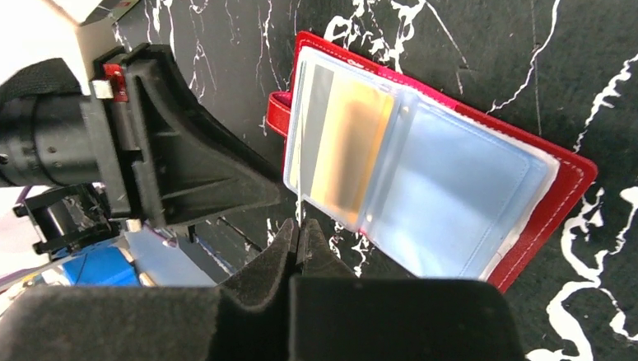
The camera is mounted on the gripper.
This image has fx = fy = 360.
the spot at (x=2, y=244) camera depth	370 millimetres
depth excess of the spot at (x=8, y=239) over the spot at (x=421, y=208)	187 millimetres
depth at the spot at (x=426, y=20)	156 millimetres
